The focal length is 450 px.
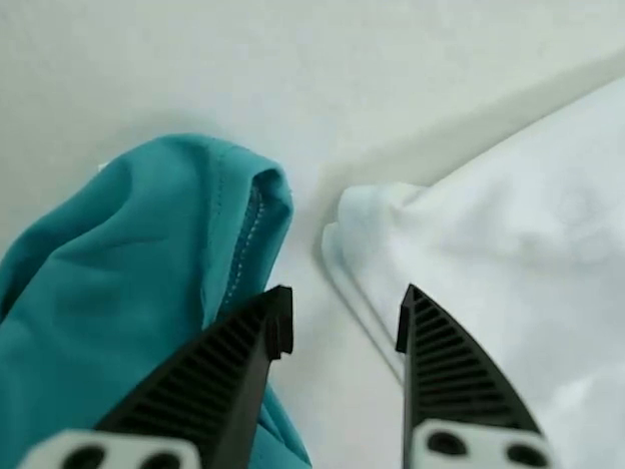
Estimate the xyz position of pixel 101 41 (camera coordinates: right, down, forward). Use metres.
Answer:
(-0.060, -0.055, 0.130)

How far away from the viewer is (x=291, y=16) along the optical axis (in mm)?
127

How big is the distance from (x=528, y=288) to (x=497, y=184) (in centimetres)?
4.1

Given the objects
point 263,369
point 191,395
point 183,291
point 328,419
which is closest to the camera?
point 191,395

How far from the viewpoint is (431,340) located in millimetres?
103

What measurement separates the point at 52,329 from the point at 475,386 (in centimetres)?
11.8

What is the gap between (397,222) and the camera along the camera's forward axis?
0.15 m

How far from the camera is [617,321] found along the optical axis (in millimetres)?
162

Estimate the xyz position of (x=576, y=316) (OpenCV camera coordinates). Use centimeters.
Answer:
(9.4, 2.9, 16.1)

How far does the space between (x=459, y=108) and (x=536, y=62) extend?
0.96 inches

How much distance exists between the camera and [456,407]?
8.4 cm

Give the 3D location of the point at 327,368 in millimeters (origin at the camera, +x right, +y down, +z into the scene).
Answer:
(6, 51, 174)

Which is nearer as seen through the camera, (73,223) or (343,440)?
(73,223)

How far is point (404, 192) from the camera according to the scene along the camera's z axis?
0.15 m

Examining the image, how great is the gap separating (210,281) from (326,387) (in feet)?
0.27

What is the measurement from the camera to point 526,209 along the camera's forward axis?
0.480 feet

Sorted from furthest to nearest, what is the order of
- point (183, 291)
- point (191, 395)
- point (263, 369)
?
point (183, 291)
point (263, 369)
point (191, 395)

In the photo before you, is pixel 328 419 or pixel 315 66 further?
pixel 328 419

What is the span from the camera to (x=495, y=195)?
0.476 feet

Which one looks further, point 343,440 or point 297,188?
point 343,440

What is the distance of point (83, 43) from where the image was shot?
13.0 cm

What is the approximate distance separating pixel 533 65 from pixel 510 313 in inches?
3.27

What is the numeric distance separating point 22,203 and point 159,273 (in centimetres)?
5.3
